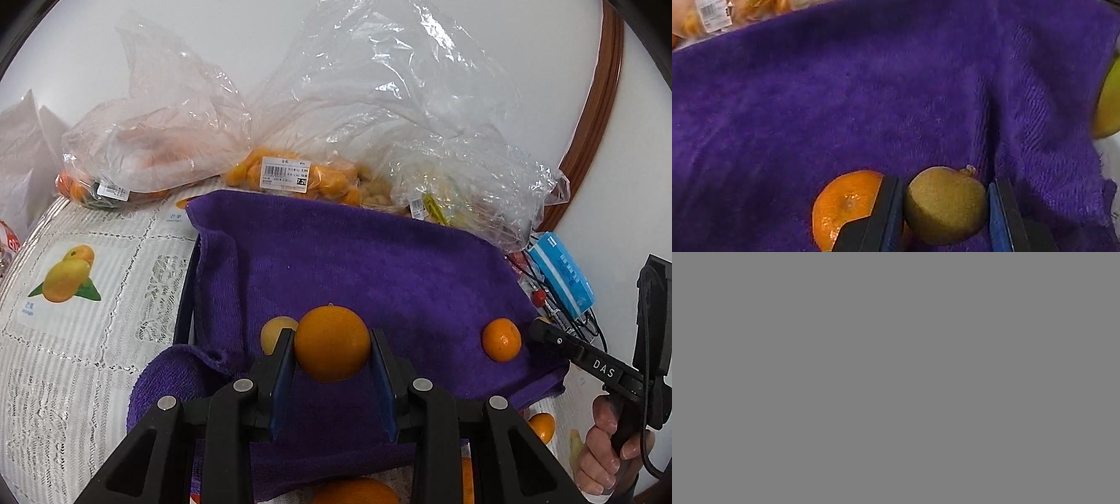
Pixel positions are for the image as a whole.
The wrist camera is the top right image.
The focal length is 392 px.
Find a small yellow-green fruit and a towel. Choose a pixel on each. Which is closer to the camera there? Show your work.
Small yellow-green fruit: pixel (943, 205), depth ≈ 10.7 cm
Towel: pixel (824, 103), depth ≈ 22.6 cm
Comparison: 10.7 < 22.6
Closer: small yellow-green fruit
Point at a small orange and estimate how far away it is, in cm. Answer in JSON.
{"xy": [843, 210], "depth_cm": 13.7}
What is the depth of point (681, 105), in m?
0.269
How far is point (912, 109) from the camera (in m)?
0.205
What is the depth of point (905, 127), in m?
0.197
